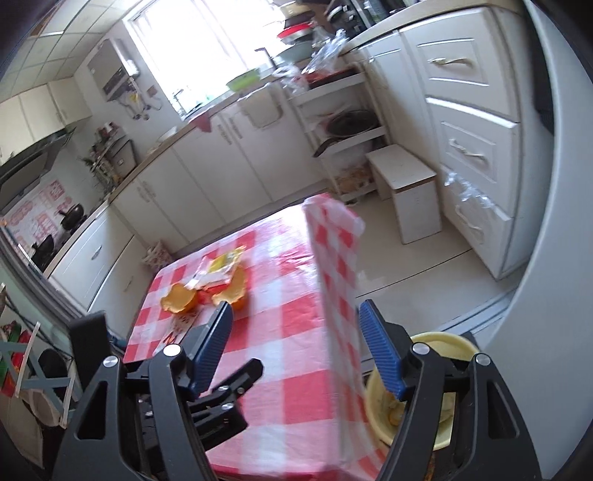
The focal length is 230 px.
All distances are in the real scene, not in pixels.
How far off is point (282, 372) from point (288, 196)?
4.181 feet

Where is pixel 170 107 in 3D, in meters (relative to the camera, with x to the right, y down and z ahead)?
(-1.038, -1.154, 1.397)

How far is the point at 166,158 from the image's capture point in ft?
3.90

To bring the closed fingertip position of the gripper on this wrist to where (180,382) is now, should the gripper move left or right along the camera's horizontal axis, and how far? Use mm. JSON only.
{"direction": "left", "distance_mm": 42}

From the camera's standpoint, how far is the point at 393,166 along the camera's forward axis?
0.79 m

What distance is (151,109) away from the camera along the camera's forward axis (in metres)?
1.36

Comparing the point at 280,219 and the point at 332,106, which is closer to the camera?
the point at 280,219

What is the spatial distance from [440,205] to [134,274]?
1913 mm

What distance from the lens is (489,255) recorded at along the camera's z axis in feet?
1.58

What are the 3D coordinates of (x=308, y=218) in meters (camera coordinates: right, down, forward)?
(0.024, -0.061, 0.468)

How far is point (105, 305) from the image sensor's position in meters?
1.06

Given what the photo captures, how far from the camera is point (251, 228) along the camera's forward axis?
1.747 feet

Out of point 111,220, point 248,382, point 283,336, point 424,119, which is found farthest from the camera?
point 111,220

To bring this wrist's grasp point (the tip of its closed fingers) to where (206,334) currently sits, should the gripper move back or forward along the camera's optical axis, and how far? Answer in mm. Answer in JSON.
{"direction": "back", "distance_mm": 41}

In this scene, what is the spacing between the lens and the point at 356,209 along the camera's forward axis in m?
1.14

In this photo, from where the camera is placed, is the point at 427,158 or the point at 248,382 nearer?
the point at 248,382

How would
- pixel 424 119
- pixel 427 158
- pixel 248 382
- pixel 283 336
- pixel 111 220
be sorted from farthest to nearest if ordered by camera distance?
pixel 111 220 → pixel 427 158 → pixel 424 119 → pixel 283 336 → pixel 248 382

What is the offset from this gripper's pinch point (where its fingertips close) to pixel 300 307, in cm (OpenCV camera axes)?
(0.4, 4.5, 17.5)

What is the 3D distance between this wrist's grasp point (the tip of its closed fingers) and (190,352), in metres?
0.07

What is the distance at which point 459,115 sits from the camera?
0.37 meters

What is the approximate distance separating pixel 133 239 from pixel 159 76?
1383mm

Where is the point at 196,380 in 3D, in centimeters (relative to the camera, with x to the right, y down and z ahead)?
(-3.7, 4.9, 6.8)

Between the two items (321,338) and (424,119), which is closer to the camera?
(321,338)

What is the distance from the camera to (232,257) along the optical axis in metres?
0.44

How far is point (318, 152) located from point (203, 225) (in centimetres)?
99.3

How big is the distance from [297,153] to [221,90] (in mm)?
934

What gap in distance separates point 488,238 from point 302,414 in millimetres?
621
